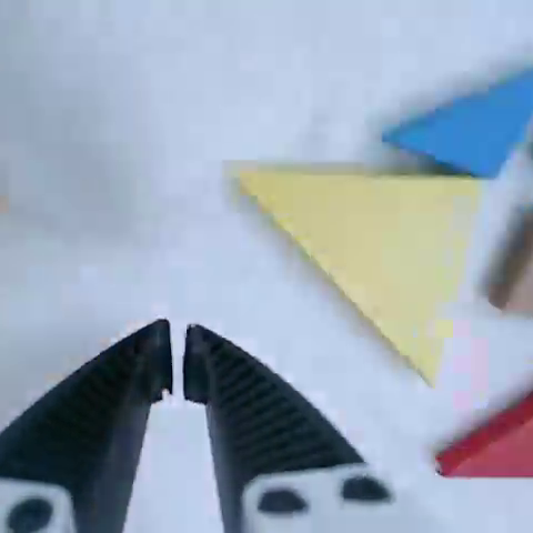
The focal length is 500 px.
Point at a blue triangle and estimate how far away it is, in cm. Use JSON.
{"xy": [481, 123], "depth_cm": 12.9}
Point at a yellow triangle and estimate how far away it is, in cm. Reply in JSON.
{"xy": [375, 250], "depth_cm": 14.1}
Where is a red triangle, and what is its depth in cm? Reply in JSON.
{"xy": [498, 450], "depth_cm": 16.1}
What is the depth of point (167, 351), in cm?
12.1
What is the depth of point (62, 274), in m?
0.154
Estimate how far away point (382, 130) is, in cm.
13.8
